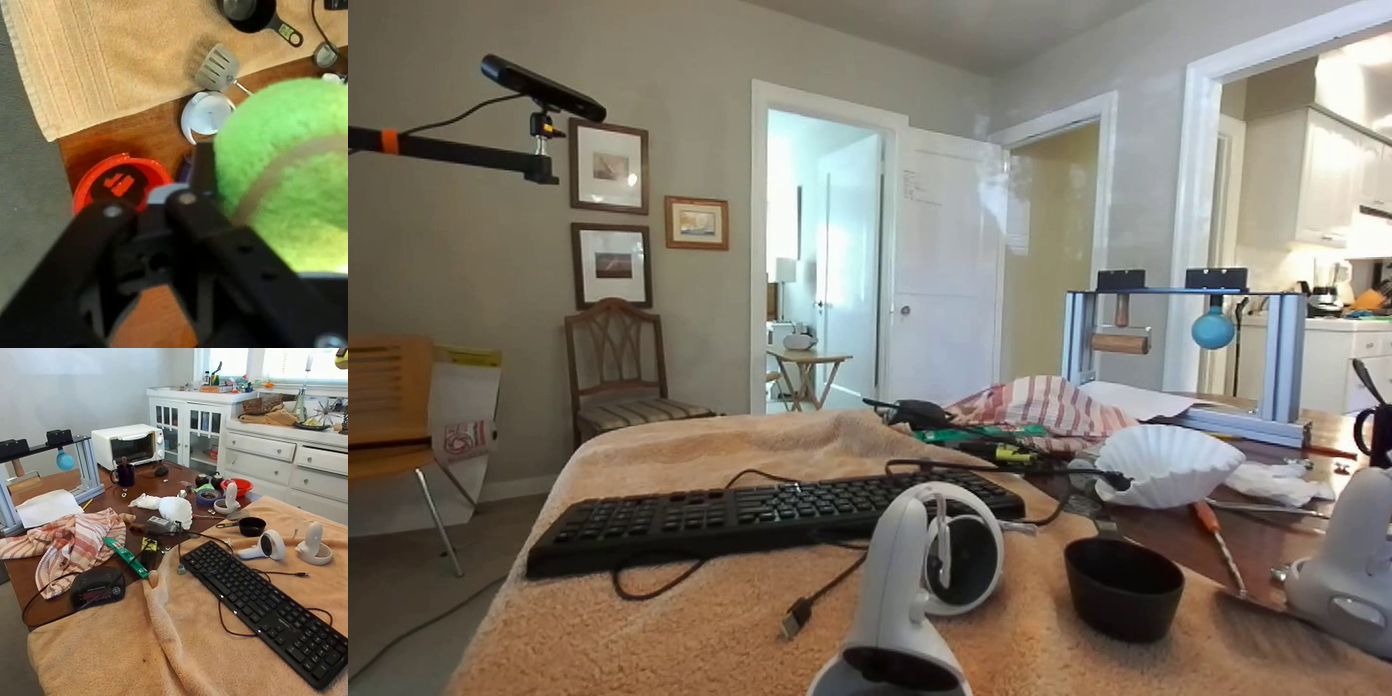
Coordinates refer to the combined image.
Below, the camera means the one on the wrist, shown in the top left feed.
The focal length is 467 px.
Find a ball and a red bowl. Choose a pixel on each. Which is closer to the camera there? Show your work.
Ball: at (311, 169), depth ≈ 13.0 cm
Red bowl: at (123, 159), depth ≈ 67.1 cm
Comparison: 13.0 < 67.1
Answer: ball
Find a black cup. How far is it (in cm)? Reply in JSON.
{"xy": [248, 4], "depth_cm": 70.3}
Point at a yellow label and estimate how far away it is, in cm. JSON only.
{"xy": [287, 30], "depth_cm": 71.5}
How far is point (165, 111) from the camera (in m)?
0.719
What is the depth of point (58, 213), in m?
1.658
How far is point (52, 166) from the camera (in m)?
1.583
